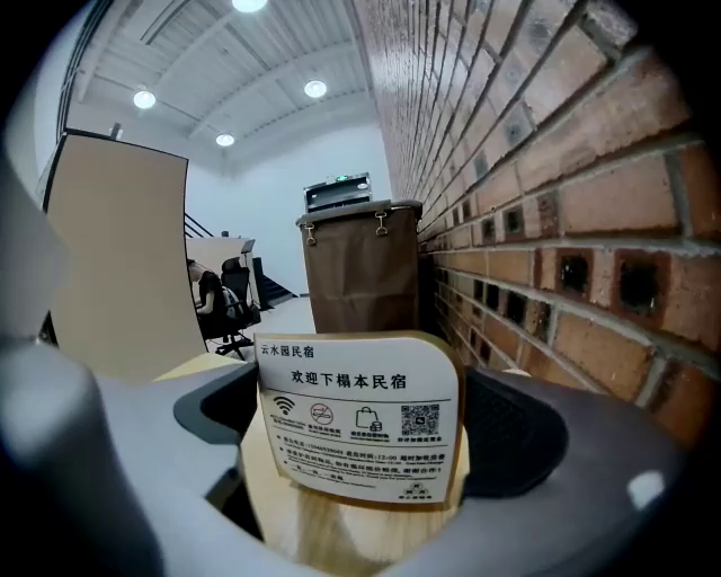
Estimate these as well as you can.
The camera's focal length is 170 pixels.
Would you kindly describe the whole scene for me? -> A white sign with rounded corners, printed with Chinese text, icons and a QR code, is between the gripper's fingers in the foreground. Behind it is a brown fabric container with metal clips, next to a wall on the right. Further back on the left, a person sits near a black office chair beside pale partitions, in a bright room with round ceiling lights.
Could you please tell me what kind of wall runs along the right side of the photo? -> It is a brick wall in reddish-brown and tan tones.
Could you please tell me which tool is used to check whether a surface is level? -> A spirit level.
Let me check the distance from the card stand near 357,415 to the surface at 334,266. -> 19.2 in.
